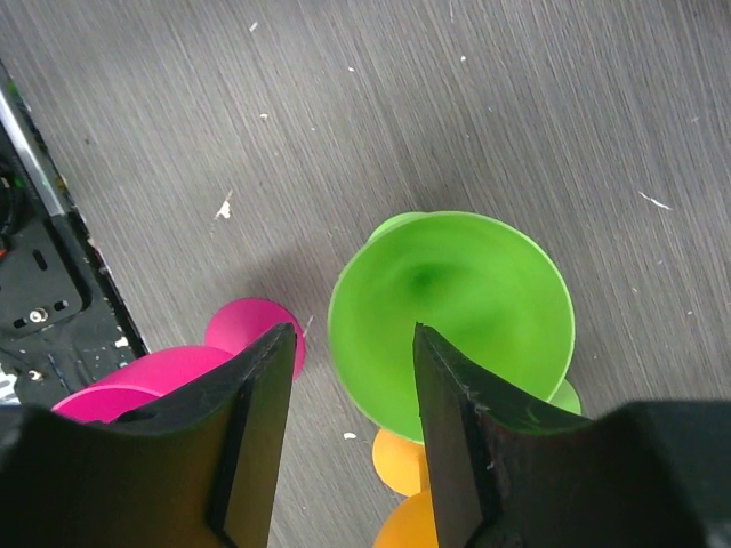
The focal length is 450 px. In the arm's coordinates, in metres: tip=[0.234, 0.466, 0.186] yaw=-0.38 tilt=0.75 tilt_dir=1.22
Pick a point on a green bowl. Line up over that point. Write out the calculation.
Green bowl: pixel (458, 273)
Spot straight below the gripper: (355, 315)
Gap right in the picture ≈ 0.048 m
Gap up in the picture ≈ 0.013 m
Picture right, in the arm's axes = (cos(yaw), sin(yaw)) = (cos(-0.38), sin(-0.38)) = (0.929, -0.371)
Picture up, in the arm's axes = (-sin(yaw), cos(yaw)) = (0.371, 0.929)
Move = gap right × picture right + gap up × picture up = 0.048 × (0.929, -0.371) + 0.013 × (0.371, 0.929) = (0.049, -0.006) m
Goal = tip + move = (0.234, 0.466) + (0.049, -0.006) = (0.283, 0.460) m
Length of the move = √(0.049² + (-0.006)²) = 0.049 m
Lined up before the move (within 0.02 m)? 0.049 ≥ 0.02, so no
